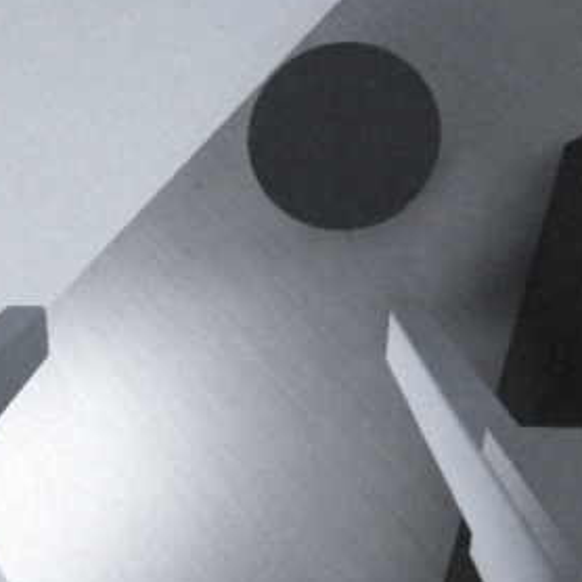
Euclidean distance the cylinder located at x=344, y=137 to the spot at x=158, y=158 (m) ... 0.078
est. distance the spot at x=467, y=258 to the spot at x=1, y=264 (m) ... 0.180
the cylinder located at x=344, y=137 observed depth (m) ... 0.136
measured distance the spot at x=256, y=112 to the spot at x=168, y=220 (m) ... 0.059
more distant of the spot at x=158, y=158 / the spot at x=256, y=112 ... spot at x=158, y=158
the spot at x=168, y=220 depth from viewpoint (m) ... 0.177
